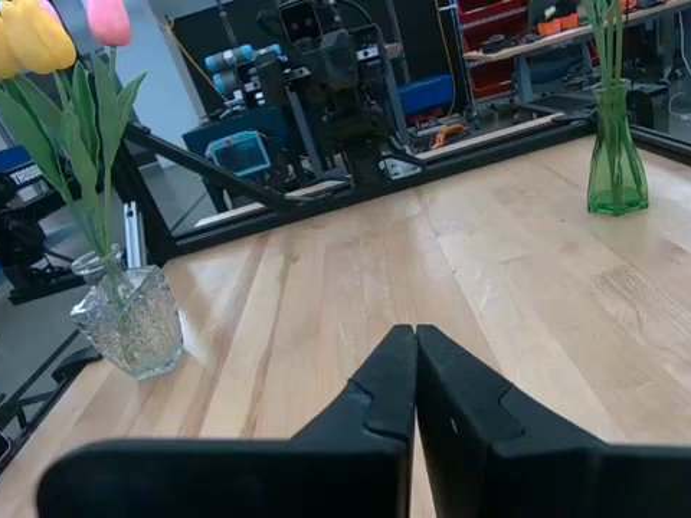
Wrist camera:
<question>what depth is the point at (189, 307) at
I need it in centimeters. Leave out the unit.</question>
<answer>58.7</answer>
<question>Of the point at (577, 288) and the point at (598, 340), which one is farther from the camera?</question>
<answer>point at (577, 288)</answer>
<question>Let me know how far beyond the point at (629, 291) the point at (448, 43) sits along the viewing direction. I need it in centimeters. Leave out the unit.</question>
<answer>426.2</answer>
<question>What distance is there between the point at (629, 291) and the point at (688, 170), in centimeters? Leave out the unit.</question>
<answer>24.9</answer>
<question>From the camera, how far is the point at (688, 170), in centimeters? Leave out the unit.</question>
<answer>49.6</answer>
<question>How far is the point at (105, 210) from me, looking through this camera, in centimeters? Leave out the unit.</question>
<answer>40.8</answer>
